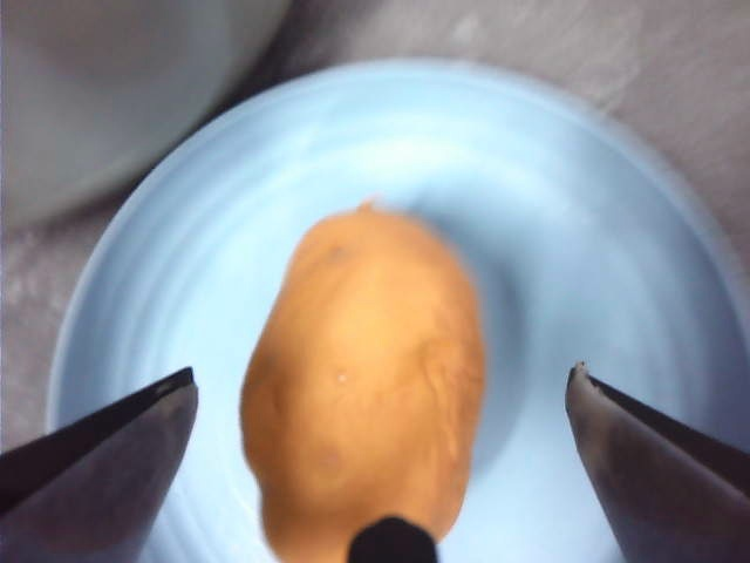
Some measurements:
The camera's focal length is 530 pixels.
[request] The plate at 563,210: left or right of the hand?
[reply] Right
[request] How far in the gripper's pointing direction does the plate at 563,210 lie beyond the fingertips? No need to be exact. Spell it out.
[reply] Fifty millimetres
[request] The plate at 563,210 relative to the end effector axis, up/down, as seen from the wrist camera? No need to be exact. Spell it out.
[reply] Up thirty-two millimetres
